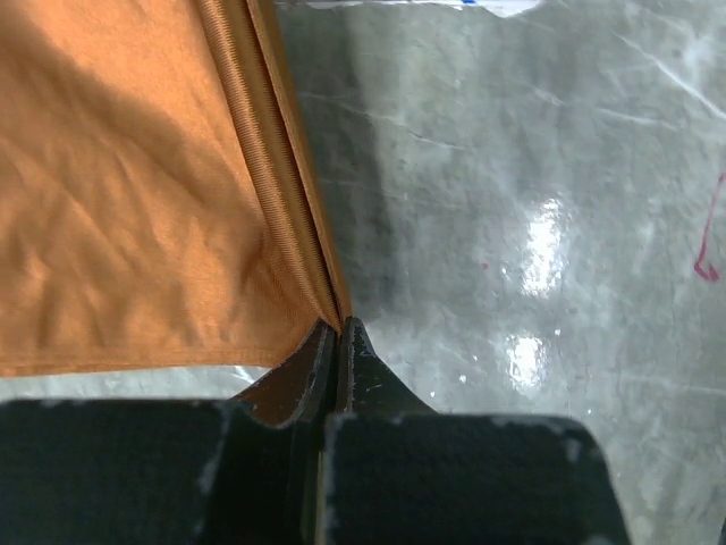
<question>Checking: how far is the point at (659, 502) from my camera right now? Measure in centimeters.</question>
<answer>19.4</answer>
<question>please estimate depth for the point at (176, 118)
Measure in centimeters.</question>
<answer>18.2</answer>
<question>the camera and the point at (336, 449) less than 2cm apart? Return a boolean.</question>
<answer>False</answer>
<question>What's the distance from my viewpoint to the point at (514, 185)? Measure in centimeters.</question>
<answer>17.5</answer>
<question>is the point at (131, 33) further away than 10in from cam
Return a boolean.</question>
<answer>False</answer>
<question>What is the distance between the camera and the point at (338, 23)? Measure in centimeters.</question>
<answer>17.1</answer>
